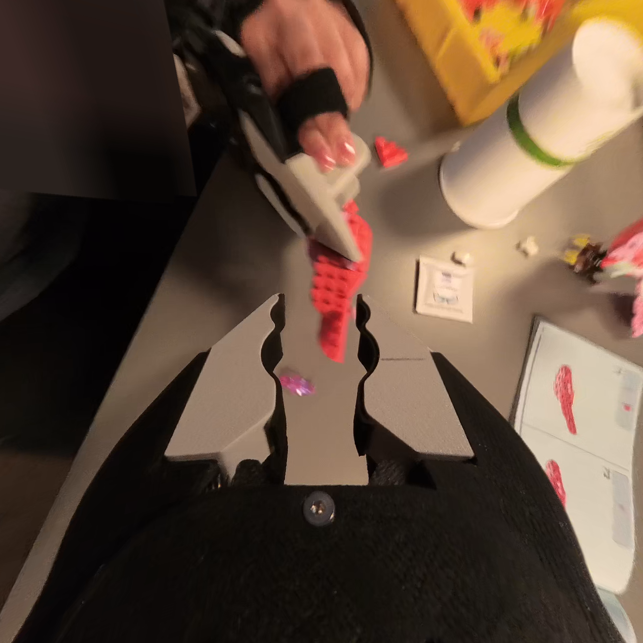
What is the distance between the camera and the surface at (228, 117)? Answer in a sentence.
=> Relative to the camera, the surface at (228, 117) sits at a depth of 166 millimeters.
What distance is the surface at (598, 45) from the camera at? Answer in a sentence.
=> The distance between the lens and the surface at (598, 45) is 164 millimeters.
Pick the farther one: the surface at (206, 538) or the surface at (353, 296). Answer in a sentence.
=> From the camera's viewpoint, the farther of the surface at (206, 538) and the surface at (353, 296) is the surface at (353, 296).
Compute the depth of the surface at (605, 577) in camera coordinates. Answer in a sentence.
=> The depth at the surface at (605, 577) is 218 millimeters.
depth from camera for the surface at (593, 543)
Answer in a sentence.
=> Looking through the camera, the surface at (593, 543) is about 219 millimeters away.
does the camera sit more than 500 millimeters from the surface at (519, 260)
Reply YES or NO.
=> NO.
Work out how far the surface at (228, 117) is from the surface at (206, 538). Answer in a sentence.
=> In the real scene, the surface at (228, 117) and the surface at (206, 538) are separated by 205 millimeters, point to point.
